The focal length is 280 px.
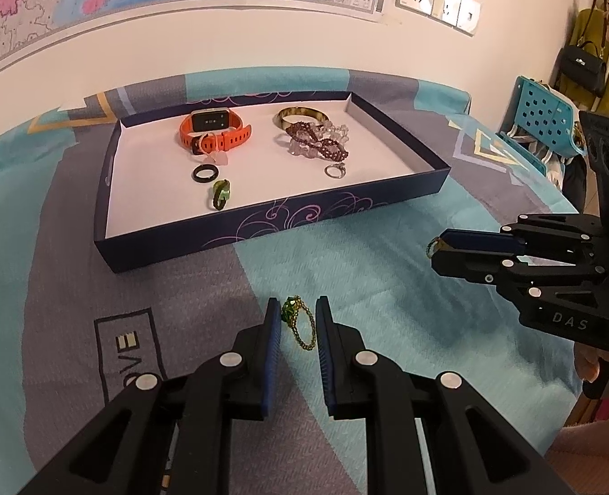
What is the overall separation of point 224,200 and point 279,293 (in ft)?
0.28

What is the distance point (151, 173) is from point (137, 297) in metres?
0.12

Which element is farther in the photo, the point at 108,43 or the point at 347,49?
the point at 347,49

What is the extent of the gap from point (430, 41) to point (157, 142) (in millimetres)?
521

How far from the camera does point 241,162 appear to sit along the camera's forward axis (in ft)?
0.78

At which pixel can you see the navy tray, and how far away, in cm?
(185, 247), 16.4 cm

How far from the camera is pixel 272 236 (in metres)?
0.19

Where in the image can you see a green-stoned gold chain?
[301, 326]

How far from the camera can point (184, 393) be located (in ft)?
0.23

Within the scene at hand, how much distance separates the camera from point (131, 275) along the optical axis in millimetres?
153

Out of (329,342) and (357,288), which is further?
(357,288)

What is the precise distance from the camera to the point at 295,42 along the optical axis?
0.32 meters

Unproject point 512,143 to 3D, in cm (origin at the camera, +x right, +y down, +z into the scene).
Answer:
(68.7, -32.9, 67.4)

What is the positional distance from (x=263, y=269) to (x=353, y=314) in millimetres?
62

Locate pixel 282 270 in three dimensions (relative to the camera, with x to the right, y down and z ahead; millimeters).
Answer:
(-14, 15, 174)

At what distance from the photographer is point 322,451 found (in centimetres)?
10.8

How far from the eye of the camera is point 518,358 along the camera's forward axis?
147 millimetres

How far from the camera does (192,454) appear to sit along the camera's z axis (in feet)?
0.14

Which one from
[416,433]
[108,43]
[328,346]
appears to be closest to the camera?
[416,433]
